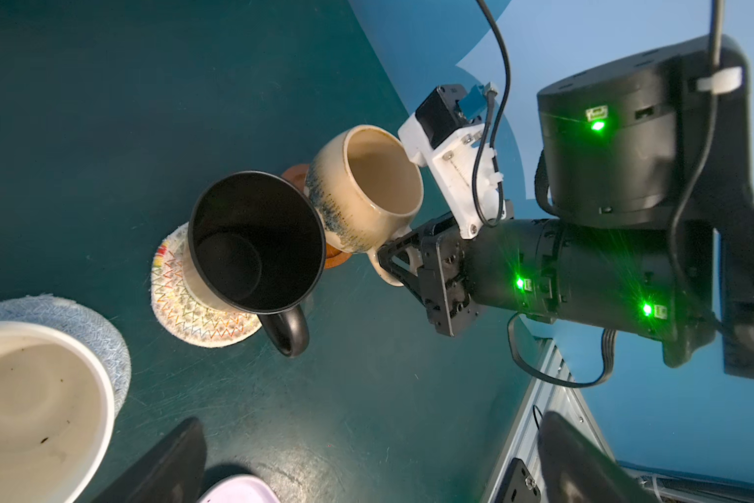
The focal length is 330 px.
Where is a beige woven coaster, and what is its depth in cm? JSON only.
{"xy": [205, 326], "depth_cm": 27.1}
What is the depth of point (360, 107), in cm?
43.9
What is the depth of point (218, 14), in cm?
34.8
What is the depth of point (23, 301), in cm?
21.6
